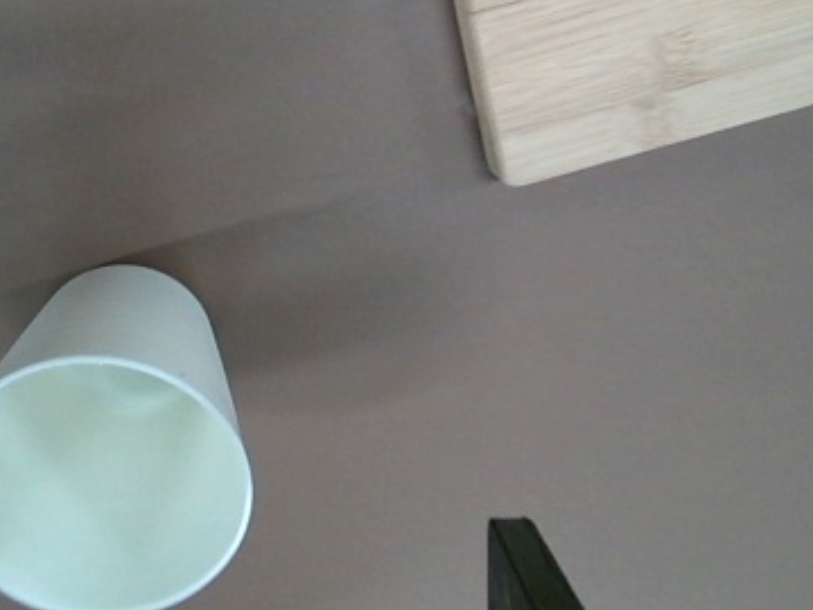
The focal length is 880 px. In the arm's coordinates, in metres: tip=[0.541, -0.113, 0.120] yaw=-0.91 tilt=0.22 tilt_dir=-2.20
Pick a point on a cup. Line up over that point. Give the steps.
Cup: pixel (102, 462)
Going straight down, the gripper lands at: (227, 397)
Offset right in the image ≈ -0.040 m
Offset up in the image ≈ -0.048 m
Image right, in the arm's axes = (cos(yaw), sin(yaw)) = (cos(-0.91), sin(-0.91)) = (0.614, -0.790)
Image up, in the arm's axes = (-sin(yaw), cos(yaw)) = (0.790, 0.614)
Move = offset right × image right + offset up × image up = -0.040 × (0.614, -0.790) + (-0.048) × (0.790, 0.614) = (-0.062, 0.002) m
Target = tip + move = (0.541, -0.113) + (-0.062, 0.002) = (0.479, -0.111) m
Distance to move = √((-0.062)² + 0.002²) = 0.062 m
Lined up before moving (within 0.02 m)? 0.062 ≥ 0.02, so no
